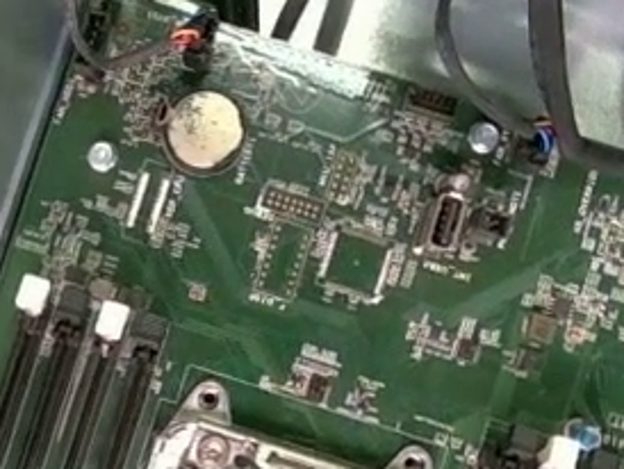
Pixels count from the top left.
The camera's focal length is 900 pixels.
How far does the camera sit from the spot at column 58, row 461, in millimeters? 223 millimeters.
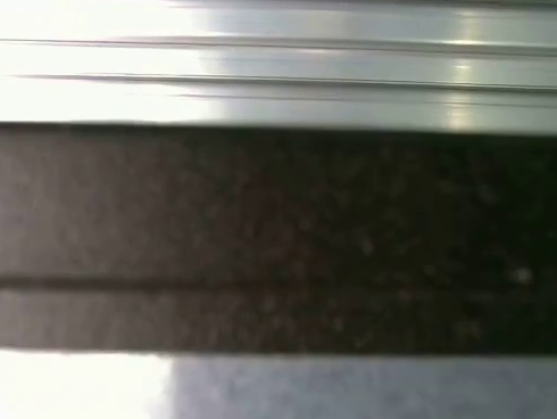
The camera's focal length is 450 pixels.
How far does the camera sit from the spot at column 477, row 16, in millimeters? 193 millimeters.
